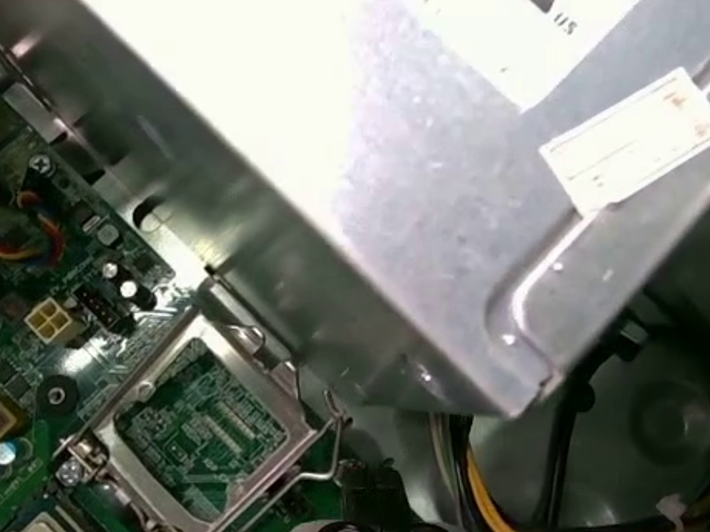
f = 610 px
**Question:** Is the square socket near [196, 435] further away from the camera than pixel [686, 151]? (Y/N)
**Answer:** Y

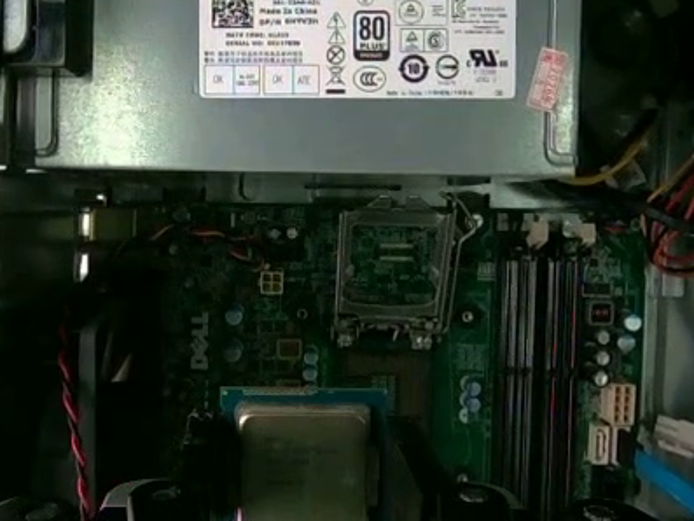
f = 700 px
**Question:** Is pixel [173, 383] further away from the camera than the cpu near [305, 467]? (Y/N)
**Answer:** Y

